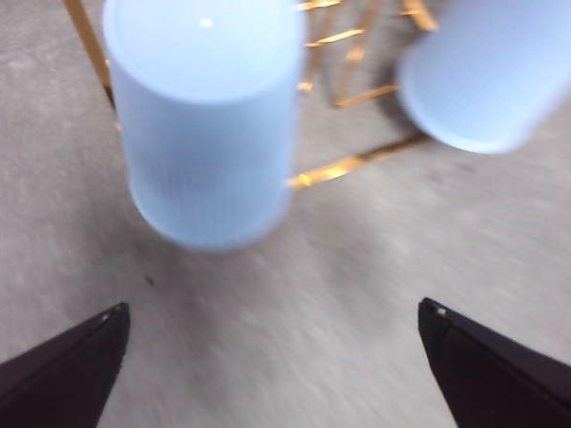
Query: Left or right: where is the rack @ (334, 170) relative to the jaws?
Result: Should be right.
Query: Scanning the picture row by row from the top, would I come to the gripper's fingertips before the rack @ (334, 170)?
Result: No.
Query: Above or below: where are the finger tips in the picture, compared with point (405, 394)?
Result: In the picture, the finger tips are above point (405, 394).
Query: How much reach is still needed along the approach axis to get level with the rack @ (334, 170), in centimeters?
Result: Roughly 16.4 centimeters ahead of the tips.
